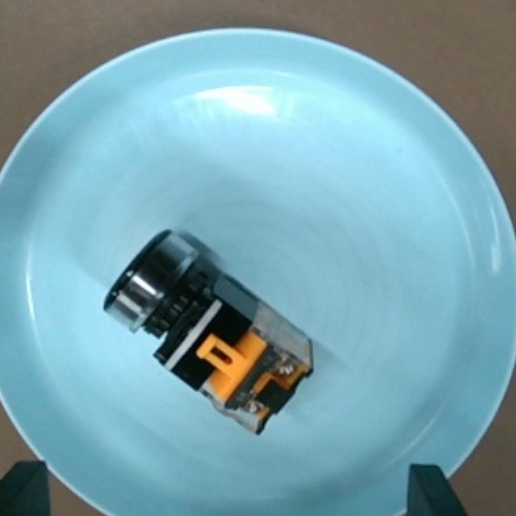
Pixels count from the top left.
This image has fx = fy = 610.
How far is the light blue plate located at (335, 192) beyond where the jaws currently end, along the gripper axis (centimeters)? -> About 5.3 centimeters
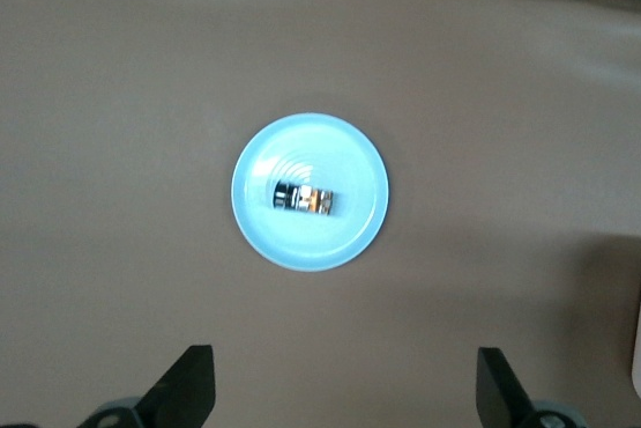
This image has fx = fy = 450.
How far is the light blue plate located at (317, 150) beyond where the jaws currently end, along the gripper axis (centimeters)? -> About 39.0 centimeters
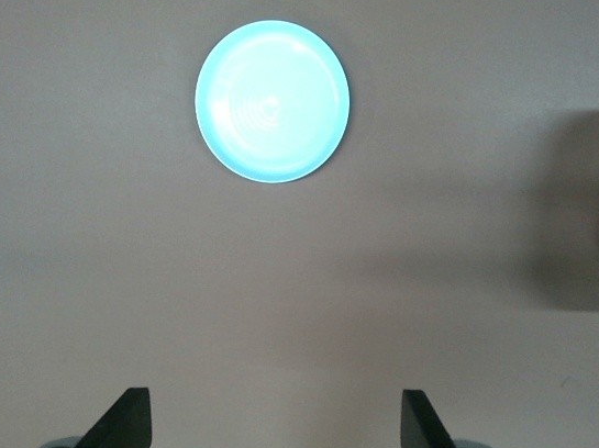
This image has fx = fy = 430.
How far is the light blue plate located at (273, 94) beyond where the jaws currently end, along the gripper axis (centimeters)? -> About 37.6 centimeters
